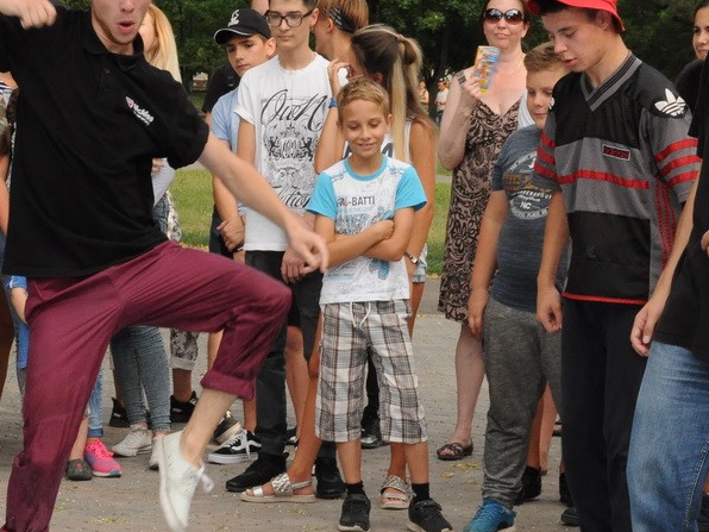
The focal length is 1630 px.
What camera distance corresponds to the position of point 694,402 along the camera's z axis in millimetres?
4563

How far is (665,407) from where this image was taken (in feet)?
15.1

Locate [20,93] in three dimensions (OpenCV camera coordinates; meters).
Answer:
(-1.08, -0.56, 5.30)

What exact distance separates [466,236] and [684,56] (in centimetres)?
4345

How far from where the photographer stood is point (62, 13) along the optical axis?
5.28 meters

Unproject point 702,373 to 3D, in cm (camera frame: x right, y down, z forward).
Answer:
(98, 30, 455)

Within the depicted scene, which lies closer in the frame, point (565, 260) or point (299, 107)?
point (565, 260)

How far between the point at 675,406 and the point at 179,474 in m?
1.65

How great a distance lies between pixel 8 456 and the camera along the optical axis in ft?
28.8

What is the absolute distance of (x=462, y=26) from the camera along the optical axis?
6053 cm

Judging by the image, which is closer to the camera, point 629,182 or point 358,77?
point 629,182

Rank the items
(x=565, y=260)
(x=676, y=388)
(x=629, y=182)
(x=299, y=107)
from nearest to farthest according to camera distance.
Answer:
(x=676, y=388)
(x=629, y=182)
(x=565, y=260)
(x=299, y=107)

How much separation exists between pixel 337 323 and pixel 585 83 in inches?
79.4

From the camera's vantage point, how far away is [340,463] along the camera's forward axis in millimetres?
7418

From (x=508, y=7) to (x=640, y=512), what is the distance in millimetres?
4459

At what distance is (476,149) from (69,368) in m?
3.89

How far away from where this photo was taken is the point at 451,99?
866 cm

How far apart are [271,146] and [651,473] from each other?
4277mm

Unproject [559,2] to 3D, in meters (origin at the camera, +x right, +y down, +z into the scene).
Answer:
(0.70, -0.90, 5.58)

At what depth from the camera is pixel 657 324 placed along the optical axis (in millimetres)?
4694

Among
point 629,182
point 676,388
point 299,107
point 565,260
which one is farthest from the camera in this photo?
point 299,107

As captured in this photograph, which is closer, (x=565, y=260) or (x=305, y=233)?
(x=305, y=233)

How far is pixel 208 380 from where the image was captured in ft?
17.7
